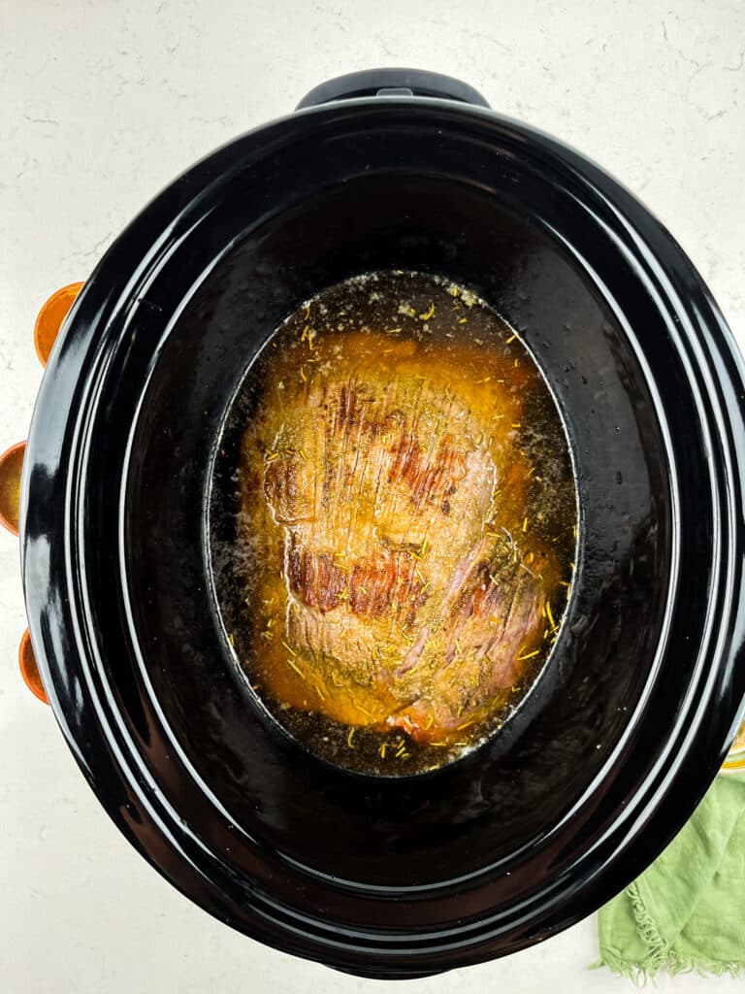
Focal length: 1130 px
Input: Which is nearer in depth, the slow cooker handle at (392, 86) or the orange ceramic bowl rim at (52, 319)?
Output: slow cooker handle
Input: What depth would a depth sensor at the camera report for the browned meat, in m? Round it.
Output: 0.58
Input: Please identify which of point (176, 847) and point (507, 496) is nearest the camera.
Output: point (176, 847)
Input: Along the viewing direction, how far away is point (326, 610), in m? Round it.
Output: 0.58
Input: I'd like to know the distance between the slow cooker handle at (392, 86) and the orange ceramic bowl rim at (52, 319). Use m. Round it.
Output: 0.24
